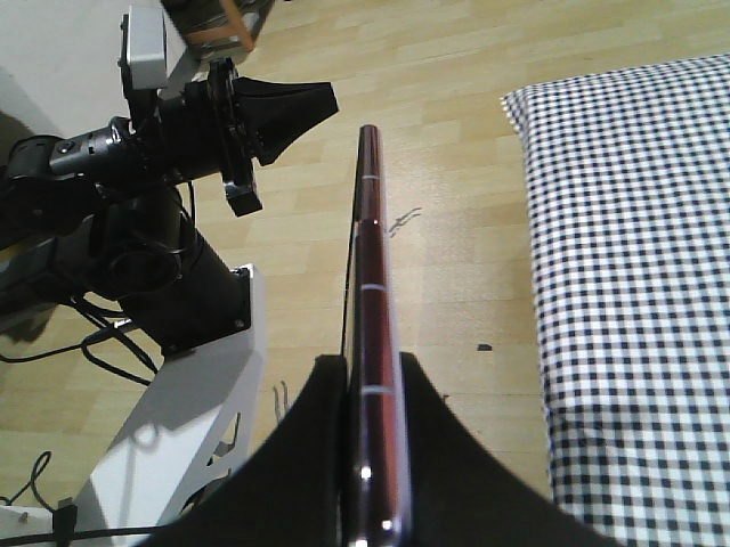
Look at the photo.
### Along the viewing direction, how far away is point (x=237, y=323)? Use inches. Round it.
22

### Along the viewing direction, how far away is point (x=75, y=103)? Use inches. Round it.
80

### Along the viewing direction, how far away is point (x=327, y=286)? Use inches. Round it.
63

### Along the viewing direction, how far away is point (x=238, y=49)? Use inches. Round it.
109

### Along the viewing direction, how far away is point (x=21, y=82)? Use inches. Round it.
72

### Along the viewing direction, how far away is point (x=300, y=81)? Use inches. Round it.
95

